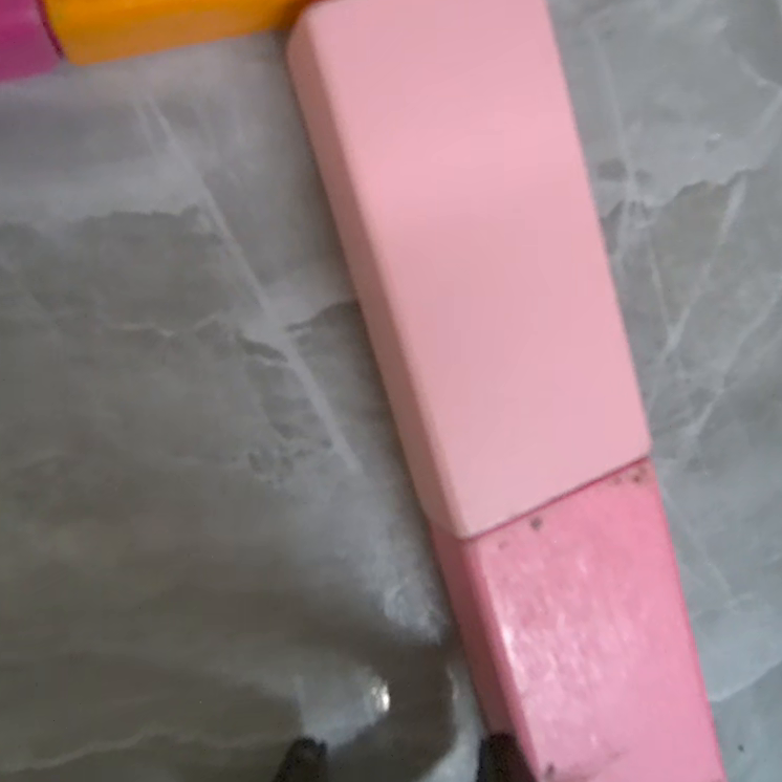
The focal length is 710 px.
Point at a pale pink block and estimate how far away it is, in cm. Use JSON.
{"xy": [428, 71], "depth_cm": 8.0}
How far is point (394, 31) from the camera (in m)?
0.078
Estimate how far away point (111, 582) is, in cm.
8.8
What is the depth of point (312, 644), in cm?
9.7
